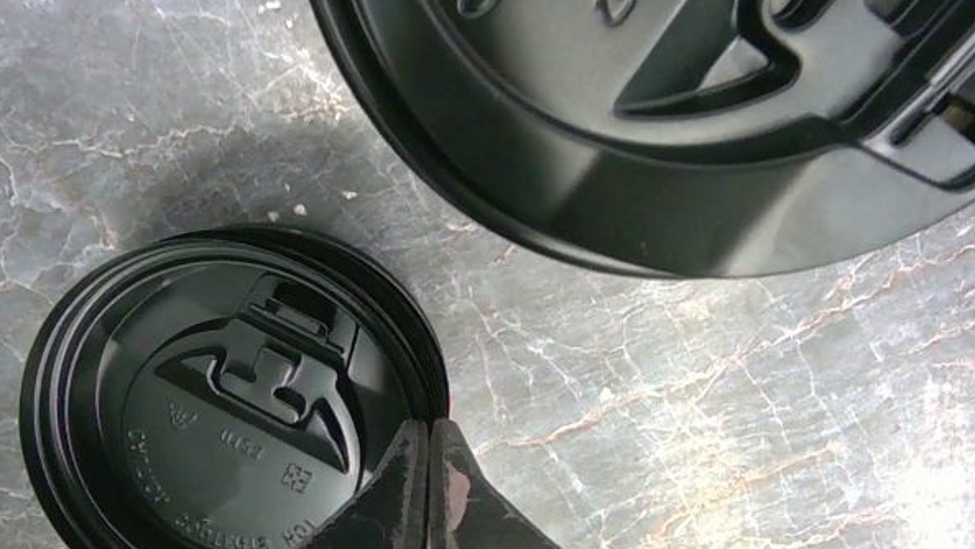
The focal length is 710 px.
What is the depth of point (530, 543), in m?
0.084
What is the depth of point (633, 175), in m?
0.072
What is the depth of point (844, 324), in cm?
20.1
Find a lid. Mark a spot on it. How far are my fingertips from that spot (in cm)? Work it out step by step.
Where the fingertips would meet: pixel (429, 436), depth ≈ 14.9 cm
Lid: pixel (235, 369), depth ≈ 16.4 cm
Ahead = object depth - fingertip depth = 16.4 - 14.9 = 1.5 cm
Right of the fingertips ≈ -4.5 cm
Down from the fingertips ≈ -1.4 cm
Straight-line distance = √(ahead² + right² + down²) = √(1.5² + (-4.5)² + (-1.4)²) = 4.9 cm
